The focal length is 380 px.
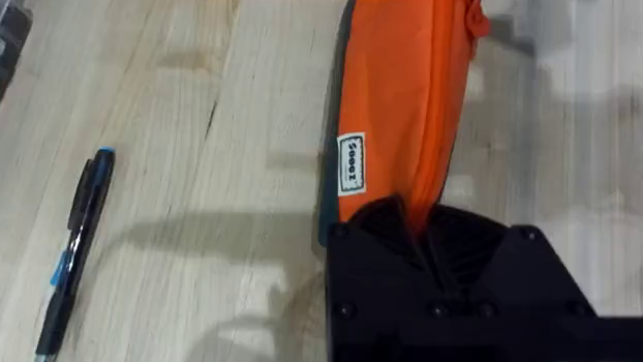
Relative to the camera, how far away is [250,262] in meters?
0.251

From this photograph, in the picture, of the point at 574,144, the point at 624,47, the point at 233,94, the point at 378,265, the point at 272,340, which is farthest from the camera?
the point at 624,47

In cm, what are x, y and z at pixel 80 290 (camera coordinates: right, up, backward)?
(-15.1, -6.8, -23.4)

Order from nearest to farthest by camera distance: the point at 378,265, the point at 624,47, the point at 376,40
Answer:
1. the point at 378,265
2. the point at 376,40
3. the point at 624,47

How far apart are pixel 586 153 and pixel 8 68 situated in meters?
0.432

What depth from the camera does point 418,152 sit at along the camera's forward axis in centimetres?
18.7

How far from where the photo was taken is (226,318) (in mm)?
241

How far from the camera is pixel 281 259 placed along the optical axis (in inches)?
9.99

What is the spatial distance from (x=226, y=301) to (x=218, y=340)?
0.079ft

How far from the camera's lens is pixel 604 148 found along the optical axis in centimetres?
30.8

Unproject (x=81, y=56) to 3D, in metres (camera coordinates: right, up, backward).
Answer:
(-0.171, 0.088, -0.268)

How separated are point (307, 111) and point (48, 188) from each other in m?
0.181

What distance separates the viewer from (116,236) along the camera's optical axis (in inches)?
9.59

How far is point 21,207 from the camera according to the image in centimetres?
24.0

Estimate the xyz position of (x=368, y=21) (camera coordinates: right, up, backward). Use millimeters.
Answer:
(28, 94, -224)

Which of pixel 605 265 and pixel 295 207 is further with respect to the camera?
pixel 605 265

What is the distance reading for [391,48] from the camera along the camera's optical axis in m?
0.207

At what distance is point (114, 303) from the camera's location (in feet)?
0.769

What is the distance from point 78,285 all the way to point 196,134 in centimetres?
12.2

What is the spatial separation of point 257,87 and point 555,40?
25.7cm

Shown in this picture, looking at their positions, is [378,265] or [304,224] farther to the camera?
[304,224]

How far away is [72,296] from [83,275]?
0.043 ft

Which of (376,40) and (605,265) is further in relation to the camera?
(605,265)
